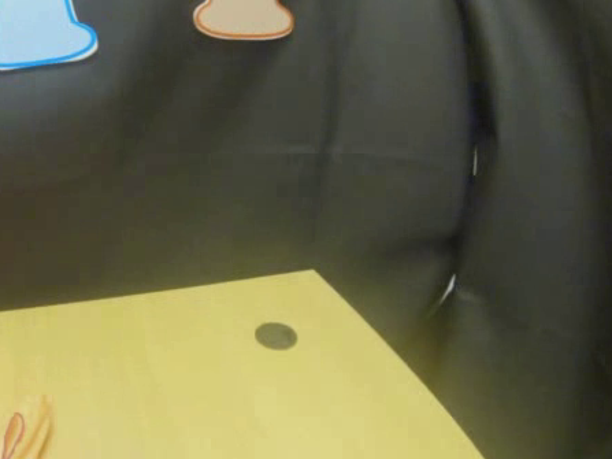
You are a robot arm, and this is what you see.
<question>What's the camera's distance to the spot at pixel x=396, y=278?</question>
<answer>Estimated at 31.2 inches.</answer>
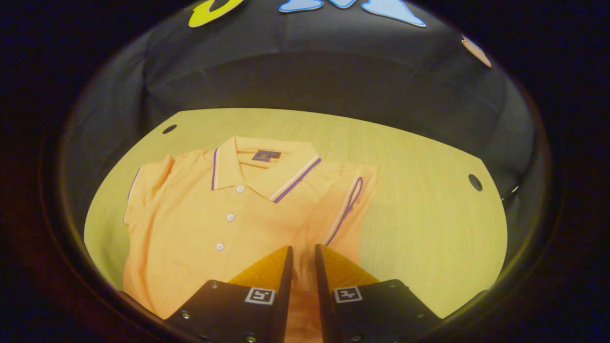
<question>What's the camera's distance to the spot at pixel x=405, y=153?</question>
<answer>Estimated at 11.2 inches.</answer>
